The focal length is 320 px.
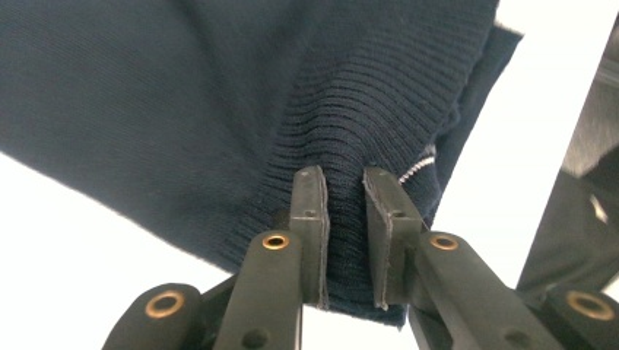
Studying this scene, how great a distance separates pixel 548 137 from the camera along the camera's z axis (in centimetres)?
16.6

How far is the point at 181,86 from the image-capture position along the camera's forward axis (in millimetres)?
146

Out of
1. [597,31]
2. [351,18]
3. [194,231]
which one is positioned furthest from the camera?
[597,31]

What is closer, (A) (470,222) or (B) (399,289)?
(B) (399,289)

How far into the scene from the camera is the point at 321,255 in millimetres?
78

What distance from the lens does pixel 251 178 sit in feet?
0.40

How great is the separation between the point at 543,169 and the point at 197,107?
17.3cm

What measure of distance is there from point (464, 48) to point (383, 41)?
29 millimetres

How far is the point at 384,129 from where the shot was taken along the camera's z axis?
0.348ft

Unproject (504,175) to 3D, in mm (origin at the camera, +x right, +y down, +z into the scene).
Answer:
(98, 0, 159)

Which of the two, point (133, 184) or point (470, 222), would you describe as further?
point (470, 222)

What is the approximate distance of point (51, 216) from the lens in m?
0.15

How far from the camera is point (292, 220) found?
0.250 feet

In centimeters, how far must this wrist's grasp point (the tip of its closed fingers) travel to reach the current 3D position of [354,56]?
5.2

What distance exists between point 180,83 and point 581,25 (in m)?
0.23

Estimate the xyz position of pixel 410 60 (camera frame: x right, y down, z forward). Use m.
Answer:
(0.036, -0.041, 0.112)

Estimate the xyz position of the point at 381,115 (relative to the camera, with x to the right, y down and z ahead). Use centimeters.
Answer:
(2.4, -2.0, 10.6)

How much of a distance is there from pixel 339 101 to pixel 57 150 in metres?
0.12

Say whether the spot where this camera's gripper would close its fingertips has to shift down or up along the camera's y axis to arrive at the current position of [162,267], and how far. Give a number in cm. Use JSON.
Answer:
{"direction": "down", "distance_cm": 3.2}

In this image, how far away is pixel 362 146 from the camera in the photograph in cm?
10.2

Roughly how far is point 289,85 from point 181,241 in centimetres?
7.8

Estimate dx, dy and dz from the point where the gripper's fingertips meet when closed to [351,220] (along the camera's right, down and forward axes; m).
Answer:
(0.003, 0.006, -0.017)

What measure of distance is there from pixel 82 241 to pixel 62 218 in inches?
0.63

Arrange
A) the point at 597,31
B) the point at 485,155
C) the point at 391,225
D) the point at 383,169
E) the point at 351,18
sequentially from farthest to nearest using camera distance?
the point at 597,31
the point at 485,155
the point at 351,18
the point at 383,169
the point at 391,225

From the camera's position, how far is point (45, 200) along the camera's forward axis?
0.501 ft

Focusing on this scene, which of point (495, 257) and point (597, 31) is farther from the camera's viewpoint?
point (597, 31)

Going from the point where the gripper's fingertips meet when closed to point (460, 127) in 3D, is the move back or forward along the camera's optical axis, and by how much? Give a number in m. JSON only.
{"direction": "forward", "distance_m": 0.027}
